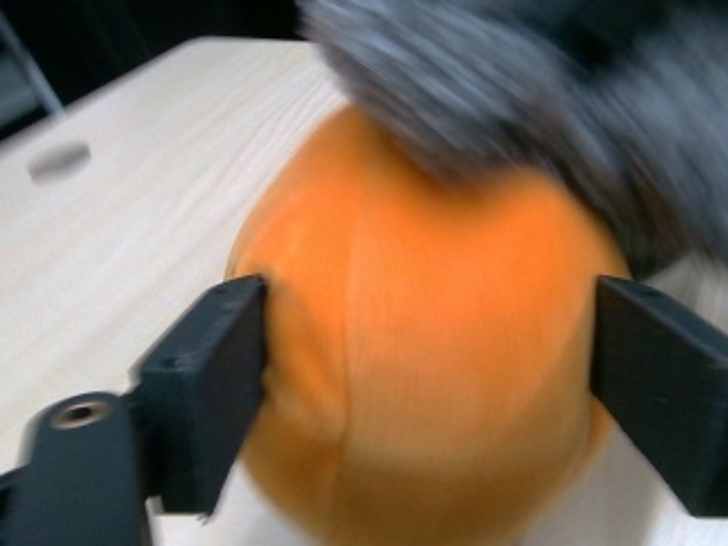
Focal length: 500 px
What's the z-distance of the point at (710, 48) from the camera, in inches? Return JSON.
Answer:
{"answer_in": 4.0}
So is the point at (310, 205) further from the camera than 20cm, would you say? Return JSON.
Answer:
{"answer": false}
